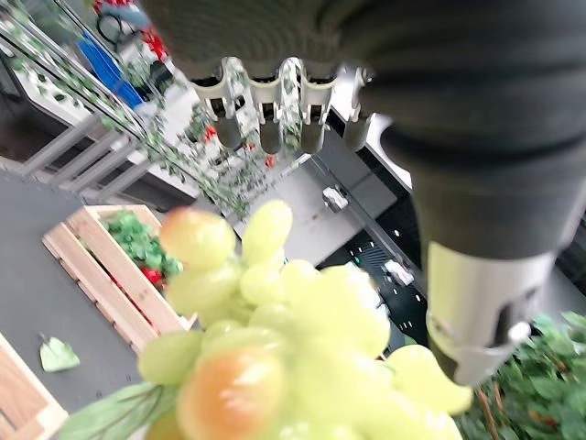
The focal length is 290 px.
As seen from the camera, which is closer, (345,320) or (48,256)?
(345,320)

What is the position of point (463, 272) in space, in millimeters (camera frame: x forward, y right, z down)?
(65, 37, 8)

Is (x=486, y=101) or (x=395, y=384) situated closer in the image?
(x=486, y=101)

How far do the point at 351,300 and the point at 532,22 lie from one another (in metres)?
0.071

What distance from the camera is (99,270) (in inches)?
24.37

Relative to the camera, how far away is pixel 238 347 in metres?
0.073

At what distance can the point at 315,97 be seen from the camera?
0.520ft

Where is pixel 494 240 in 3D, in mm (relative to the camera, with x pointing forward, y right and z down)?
(56, 38, 1)

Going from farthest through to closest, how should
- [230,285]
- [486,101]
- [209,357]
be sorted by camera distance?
[230,285], [209,357], [486,101]

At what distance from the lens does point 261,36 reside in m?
0.078

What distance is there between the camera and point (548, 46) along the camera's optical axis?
0.041 metres

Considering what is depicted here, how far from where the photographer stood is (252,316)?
9.0cm

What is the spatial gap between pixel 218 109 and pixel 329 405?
0.151m

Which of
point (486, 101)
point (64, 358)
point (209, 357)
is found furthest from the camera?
point (64, 358)

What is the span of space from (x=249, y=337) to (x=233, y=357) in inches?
0.39

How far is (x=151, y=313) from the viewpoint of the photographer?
62.8 cm

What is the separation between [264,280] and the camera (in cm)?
9.9

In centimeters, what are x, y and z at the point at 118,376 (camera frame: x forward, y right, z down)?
(55.0, -34.4, 26.6)

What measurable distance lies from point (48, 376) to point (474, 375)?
1.917ft

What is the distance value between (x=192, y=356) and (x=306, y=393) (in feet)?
0.134

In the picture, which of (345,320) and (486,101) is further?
(345,320)

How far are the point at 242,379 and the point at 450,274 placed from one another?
53 millimetres

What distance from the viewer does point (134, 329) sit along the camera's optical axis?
62.2cm
